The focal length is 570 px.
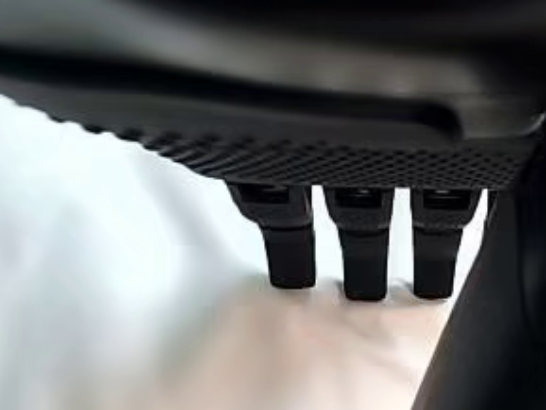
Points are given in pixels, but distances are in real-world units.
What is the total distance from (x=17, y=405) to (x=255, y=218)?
0.290 feet

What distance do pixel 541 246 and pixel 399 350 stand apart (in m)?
0.138

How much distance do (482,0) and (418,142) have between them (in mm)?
23

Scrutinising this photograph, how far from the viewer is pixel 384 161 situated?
3.10 inches

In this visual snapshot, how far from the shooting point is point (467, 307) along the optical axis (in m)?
0.056

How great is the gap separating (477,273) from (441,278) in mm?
112

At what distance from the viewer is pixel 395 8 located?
0.049 m

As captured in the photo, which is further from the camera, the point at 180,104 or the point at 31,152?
the point at 31,152

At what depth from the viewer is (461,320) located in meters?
0.057

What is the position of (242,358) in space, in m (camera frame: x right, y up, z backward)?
(-0.009, -0.045, -0.172)

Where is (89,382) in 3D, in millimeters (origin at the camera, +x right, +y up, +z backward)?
(-51, -51, -175)

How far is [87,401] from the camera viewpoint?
0.567 feet

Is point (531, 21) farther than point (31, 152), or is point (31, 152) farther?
point (31, 152)

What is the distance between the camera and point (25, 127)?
0.670ft

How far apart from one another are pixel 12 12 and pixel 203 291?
127 millimetres

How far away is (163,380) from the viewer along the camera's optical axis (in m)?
0.172

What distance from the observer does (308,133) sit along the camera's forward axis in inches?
2.71

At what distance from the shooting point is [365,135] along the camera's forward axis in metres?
0.067

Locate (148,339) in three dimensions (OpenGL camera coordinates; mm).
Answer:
(-35, -39, -176)
